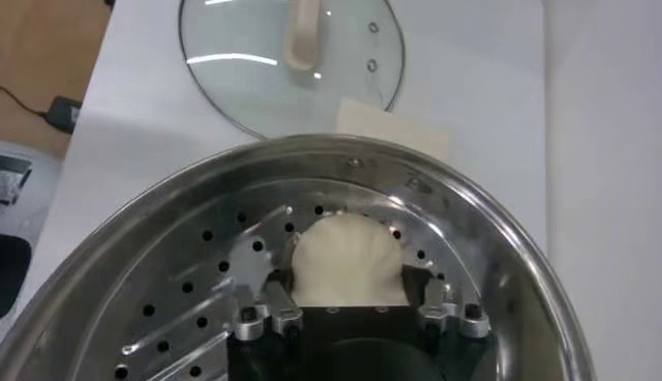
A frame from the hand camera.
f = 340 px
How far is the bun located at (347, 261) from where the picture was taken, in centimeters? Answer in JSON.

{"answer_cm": 22.0}

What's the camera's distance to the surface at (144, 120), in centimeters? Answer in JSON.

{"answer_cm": 37.0}

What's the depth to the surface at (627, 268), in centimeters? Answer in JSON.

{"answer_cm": 39.1}

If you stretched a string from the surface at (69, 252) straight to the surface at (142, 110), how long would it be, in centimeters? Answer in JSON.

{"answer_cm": 16.2}

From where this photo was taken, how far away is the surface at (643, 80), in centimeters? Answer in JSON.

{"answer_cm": 41.1}

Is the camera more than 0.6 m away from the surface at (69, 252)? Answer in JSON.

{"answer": false}

